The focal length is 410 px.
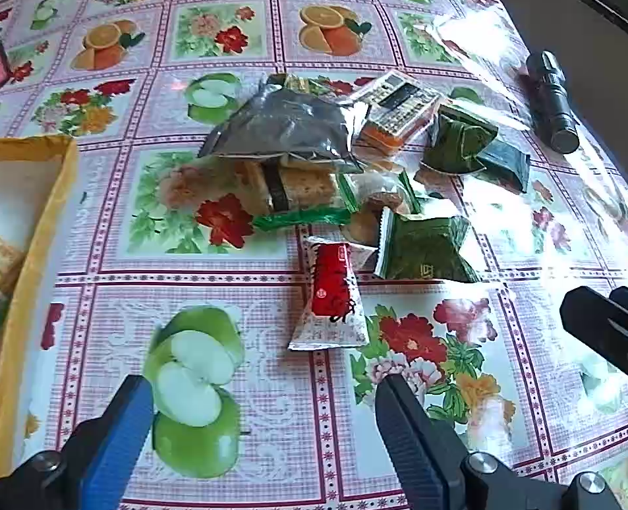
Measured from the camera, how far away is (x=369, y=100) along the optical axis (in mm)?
307

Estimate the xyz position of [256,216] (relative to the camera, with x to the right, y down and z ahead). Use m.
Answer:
(-0.034, -0.024, 0.244)

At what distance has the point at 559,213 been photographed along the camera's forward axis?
295 millimetres

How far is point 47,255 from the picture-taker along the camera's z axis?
0.178 metres

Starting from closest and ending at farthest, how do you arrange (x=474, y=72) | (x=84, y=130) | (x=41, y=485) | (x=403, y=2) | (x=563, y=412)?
(x=41, y=485) < (x=563, y=412) < (x=84, y=130) < (x=474, y=72) < (x=403, y=2)

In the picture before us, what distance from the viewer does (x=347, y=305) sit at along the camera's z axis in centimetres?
19.4

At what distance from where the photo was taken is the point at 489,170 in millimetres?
306

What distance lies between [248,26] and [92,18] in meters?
0.197

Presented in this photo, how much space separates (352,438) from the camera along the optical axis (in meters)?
0.172

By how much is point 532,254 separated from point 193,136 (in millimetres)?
258

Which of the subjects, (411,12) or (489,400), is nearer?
(489,400)

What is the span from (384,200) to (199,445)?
0.173m

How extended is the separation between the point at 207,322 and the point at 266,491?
3.47 inches

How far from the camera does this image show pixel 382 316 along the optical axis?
0.215m

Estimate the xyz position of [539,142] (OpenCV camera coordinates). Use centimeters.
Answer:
(23.5, -11.7, 36.2)

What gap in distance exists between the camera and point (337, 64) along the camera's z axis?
36.7 cm

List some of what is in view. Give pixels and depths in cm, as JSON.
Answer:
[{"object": "green packet", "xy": [425, 248], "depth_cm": 21.8}, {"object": "yellow-rimmed white tray", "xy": [29, 267], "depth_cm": 15.8}, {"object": "silver bag", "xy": [286, 129], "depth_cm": 23.3}, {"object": "red-and-white packet", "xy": [333, 294], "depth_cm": 19.5}, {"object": "orange box", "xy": [399, 109], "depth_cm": 30.6}, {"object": "black flashlight", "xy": [553, 103], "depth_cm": 36.0}]

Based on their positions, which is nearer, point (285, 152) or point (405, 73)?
point (285, 152)
